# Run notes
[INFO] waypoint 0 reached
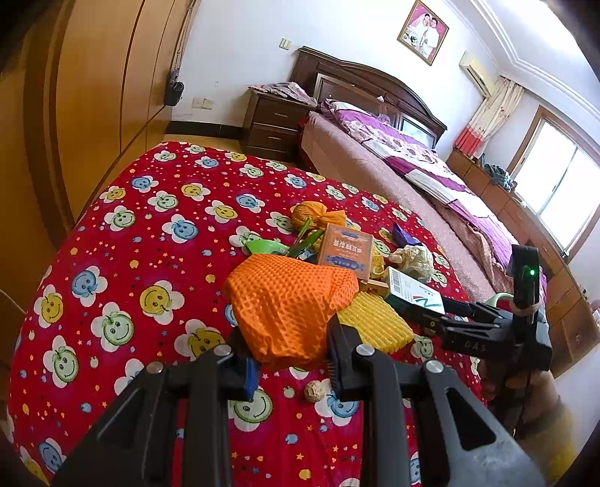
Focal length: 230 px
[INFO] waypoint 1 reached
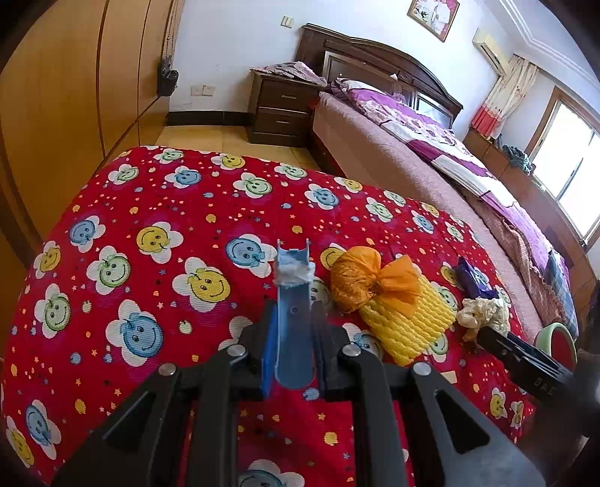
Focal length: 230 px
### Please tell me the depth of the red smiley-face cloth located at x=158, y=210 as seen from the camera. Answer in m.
0.171m

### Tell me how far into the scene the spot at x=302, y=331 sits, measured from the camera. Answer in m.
0.105m

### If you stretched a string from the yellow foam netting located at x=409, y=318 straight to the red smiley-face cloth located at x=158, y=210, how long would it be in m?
0.221m

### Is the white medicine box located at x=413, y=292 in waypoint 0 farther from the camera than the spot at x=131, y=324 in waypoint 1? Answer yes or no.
yes

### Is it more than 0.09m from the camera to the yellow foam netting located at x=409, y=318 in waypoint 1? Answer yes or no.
yes

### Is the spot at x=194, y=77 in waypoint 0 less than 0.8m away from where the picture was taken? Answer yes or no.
no

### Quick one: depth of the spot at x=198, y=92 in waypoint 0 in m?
1.407m

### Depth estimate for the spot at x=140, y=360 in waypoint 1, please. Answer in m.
0.097m

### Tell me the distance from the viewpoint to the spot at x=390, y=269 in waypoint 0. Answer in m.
0.253m

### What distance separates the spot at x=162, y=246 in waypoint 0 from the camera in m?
0.194m

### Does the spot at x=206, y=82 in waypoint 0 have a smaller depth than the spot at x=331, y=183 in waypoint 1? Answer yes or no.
no

